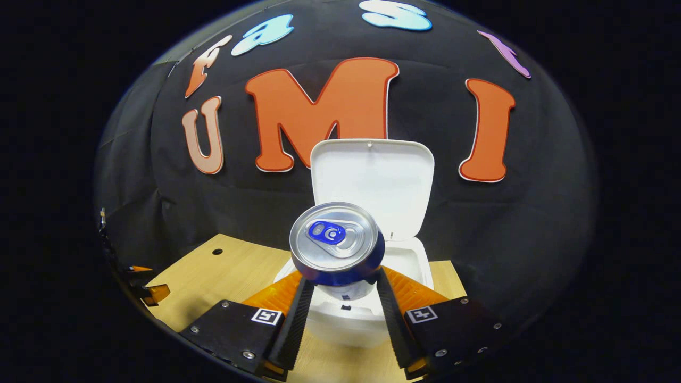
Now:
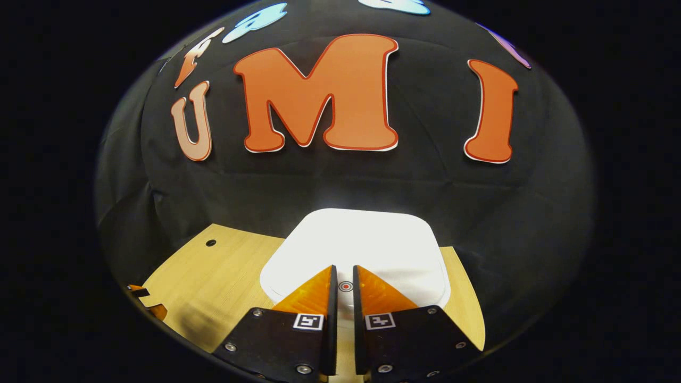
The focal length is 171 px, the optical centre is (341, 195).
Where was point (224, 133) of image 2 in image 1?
[236, 150]
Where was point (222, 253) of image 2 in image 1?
[228, 262]
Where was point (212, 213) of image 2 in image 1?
[220, 223]
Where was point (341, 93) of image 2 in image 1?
[346, 120]
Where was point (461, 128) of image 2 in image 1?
[456, 150]
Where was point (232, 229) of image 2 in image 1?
[239, 240]
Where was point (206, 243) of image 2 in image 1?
[213, 252]
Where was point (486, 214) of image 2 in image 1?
[482, 230]
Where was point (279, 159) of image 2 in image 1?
[288, 178]
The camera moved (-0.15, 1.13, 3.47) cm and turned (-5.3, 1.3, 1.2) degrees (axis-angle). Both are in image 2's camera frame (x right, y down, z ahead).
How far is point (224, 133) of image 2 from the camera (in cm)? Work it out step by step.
In image 1: (236, 150)
Lens distortion: too large to triangulate
Depth by eye ≈ 33.0 cm
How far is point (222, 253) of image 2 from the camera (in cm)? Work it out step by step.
In image 1: (228, 262)
Lens distortion: too large to triangulate
Depth by eye ≈ 41.4 cm
